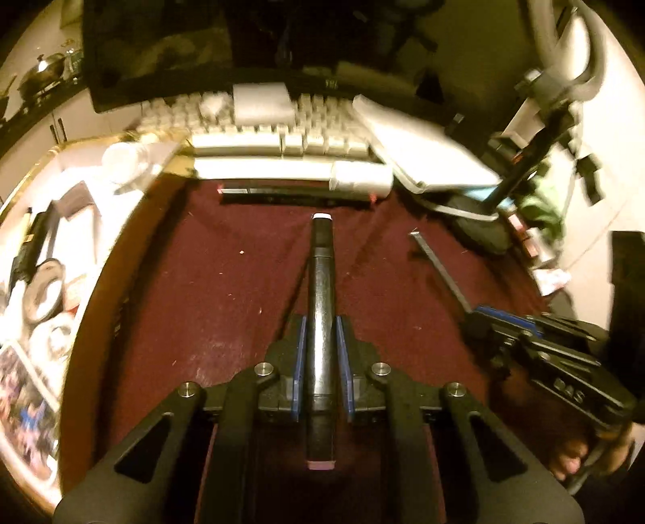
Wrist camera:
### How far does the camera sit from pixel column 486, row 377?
147 mm

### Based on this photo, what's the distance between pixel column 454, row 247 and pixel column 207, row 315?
229 mm

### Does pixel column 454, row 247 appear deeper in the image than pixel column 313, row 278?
yes

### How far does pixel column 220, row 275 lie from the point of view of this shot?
160 mm

